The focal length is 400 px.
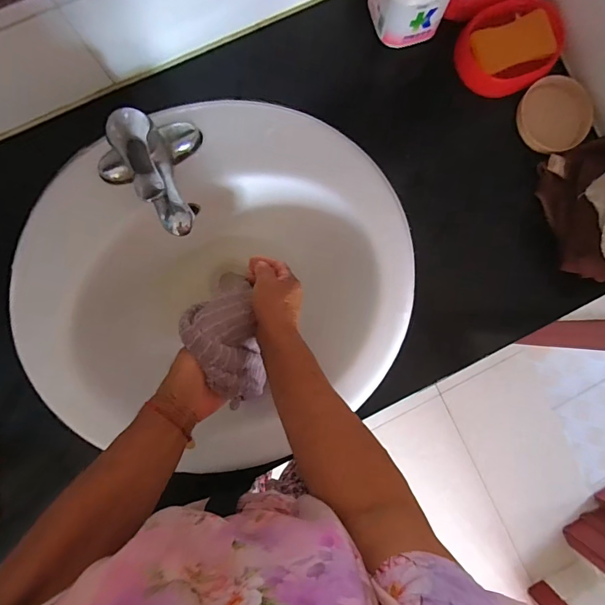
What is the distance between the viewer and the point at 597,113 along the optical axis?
54.3cm

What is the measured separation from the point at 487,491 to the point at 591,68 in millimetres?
1230

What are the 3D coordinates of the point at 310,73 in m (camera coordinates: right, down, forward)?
(0.014, -0.333, 0.614)

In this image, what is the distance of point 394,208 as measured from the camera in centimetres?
52.6

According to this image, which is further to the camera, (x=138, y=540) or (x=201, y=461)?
(x=201, y=461)

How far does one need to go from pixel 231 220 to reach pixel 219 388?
0.811ft

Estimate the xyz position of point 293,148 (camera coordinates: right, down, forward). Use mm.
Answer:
(-9, -193, 526)

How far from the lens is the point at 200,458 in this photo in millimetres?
543

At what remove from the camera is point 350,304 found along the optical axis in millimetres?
552

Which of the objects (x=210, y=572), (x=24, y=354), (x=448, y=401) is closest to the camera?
(x=210, y=572)

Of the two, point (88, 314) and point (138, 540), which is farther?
point (88, 314)

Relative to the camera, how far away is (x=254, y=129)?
1.712ft

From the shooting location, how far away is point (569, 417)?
52.51 inches

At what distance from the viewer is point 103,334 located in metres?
0.531

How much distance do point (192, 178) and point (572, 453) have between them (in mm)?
1529

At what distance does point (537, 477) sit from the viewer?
131.8 cm

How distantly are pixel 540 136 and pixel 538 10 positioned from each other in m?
0.153

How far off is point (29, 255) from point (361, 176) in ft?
1.375

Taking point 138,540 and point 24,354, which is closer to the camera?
point 138,540

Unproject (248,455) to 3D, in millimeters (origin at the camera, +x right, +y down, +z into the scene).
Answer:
(-74, 215, 559)

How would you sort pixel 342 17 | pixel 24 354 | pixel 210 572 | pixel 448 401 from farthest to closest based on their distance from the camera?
pixel 448 401 > pixel 342 17 > pixel 24 354 > pixel 210 572

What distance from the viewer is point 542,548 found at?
1270 mm

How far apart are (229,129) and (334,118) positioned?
0.210m
